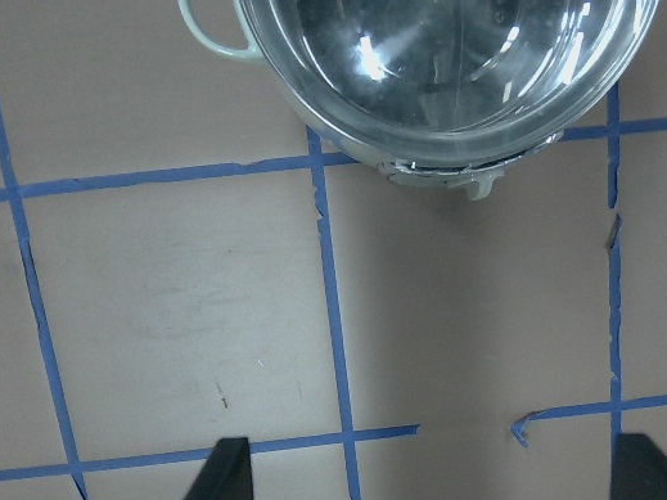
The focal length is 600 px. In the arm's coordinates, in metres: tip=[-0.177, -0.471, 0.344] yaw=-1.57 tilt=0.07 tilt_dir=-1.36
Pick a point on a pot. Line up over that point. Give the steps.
Pot: at (441, 79)
Going straight down, the gripper lands at: (382, 273)
Error right in the image ≈ 0.043 m
Error up in the image ≈ 0.146 m
Image right, in the arm's axes = (cos(yaw), sin(yaw)) = (cos(-1.57), sin(-1.57)) = (0.001, -1.000)
Image up, in the arm's axes = (-sin(yaw), cos(yaw)) = (1.000, 0.001)
Move = error right * image right + error up * image up = 0.043 * (0.001, -1.000) + 0.146 * (1.000, 0.001) = (0.146, -0.043) m
Target = tip + move = (-0.177, -0.471) + (0.146, -0.043) = (-0.031, -0.514) m
Distance to move = sqrt(0.146^2 + (-0.043)^2) = 0.152 m
Lined up before moving (within 0.02 m)? 0.152 >= 0.02, so no
